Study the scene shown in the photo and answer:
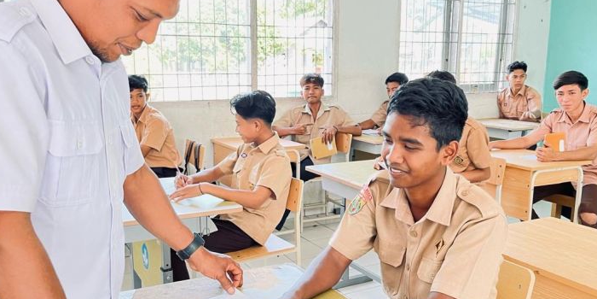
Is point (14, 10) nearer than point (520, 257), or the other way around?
point (14, 10)

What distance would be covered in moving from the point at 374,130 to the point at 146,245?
115 inches

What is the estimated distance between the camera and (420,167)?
1308 mm

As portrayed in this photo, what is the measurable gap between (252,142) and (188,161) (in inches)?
54.7

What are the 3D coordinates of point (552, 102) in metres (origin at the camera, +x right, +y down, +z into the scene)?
(2.86, -0.53, 5.93)

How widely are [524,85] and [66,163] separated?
5563 mm

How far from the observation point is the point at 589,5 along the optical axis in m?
5.42

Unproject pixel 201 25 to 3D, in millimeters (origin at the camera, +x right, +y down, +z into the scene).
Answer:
(-797, -1020, 4252)

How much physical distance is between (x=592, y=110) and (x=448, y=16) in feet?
7.14

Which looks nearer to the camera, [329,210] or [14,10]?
[14,10]

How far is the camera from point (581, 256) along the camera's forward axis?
1695mm

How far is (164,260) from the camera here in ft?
7.07

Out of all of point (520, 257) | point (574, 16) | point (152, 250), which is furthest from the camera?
point (574, 16)

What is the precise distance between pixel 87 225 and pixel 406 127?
807 mm

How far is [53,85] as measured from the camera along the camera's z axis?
74 cm

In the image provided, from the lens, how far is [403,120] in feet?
4.32

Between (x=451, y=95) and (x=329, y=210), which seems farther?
(x=329, y=210)

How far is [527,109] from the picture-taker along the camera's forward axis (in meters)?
5.54

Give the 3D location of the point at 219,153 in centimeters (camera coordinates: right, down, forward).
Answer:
(-67, 3, 434)

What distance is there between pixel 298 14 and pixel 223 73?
2.89 ft

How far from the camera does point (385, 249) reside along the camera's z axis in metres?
1.40

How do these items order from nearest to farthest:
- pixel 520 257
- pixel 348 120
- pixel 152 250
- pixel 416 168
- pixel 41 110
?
pixel 41 110, pixel 416 168, pixel 520 257, pixel 152 250, pixel 348 120

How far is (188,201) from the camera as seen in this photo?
2.39m
